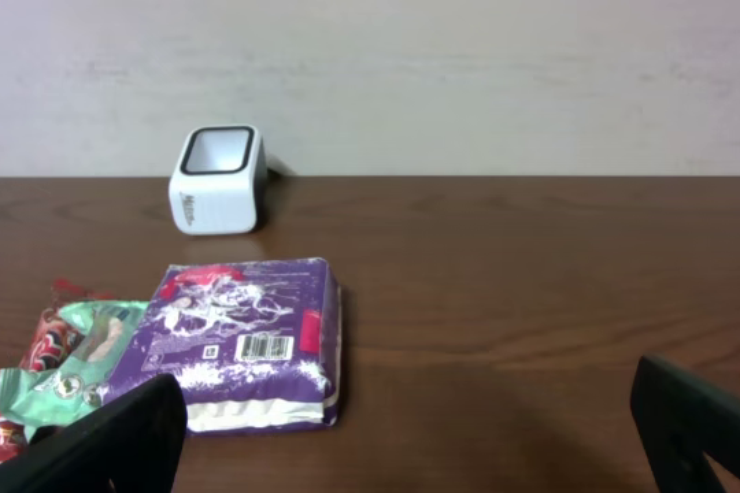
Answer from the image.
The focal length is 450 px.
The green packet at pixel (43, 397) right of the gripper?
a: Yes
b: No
b
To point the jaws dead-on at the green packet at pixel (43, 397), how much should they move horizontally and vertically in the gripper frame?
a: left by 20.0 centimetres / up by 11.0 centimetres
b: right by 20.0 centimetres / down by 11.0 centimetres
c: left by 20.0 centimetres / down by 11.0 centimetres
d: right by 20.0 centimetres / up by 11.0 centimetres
c
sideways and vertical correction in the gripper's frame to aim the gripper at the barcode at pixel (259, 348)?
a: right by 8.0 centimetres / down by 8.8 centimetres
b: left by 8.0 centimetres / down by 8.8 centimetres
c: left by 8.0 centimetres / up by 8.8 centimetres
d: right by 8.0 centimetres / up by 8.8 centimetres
b
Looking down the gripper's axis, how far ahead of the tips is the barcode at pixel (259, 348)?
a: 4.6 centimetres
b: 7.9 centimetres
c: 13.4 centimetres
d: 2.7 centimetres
c
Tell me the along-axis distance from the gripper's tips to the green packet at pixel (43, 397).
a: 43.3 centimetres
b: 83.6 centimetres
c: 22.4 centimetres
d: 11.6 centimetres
d
